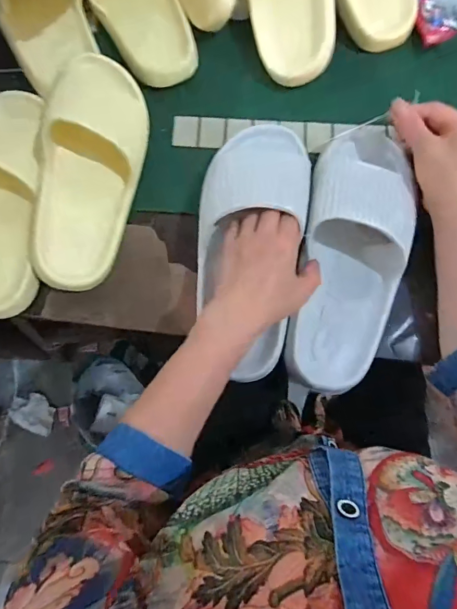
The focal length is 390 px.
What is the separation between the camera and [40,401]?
3.009 ft

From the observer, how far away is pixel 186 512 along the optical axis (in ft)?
0.850

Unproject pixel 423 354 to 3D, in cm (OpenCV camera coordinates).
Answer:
(19.9, 5.1, 40.1)

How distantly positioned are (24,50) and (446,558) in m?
0.587

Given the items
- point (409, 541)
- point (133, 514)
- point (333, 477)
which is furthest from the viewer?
point (133, 514)

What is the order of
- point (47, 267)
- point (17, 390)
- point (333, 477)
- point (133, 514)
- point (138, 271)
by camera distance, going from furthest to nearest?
point (17, 390) > point (138, 271) > point (47, 267) > point (133, 514) > point (333, 477)

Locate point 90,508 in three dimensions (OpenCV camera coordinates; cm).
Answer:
(-10.0, 14.8, 28.6)

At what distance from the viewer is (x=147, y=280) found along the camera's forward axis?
425 mm

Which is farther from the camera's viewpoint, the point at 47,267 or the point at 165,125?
the point at 165,125

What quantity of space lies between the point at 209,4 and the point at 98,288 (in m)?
0.351

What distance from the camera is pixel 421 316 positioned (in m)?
0.401

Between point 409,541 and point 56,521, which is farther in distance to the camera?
point 56,521

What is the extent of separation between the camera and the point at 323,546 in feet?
0.733

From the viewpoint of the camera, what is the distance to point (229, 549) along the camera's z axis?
22.6 centimetres

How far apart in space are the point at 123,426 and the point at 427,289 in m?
0.321

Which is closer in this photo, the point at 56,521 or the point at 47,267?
the point at 56,521

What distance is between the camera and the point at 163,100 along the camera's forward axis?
458mm

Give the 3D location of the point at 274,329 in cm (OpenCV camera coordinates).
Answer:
(4.6, 2.4, 38.9)

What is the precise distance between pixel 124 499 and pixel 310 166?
360mm

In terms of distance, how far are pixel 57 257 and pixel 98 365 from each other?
1.062ft

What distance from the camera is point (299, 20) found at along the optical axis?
43.3cm

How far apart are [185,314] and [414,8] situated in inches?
17.16

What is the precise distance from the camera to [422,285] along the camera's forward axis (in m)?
0.401
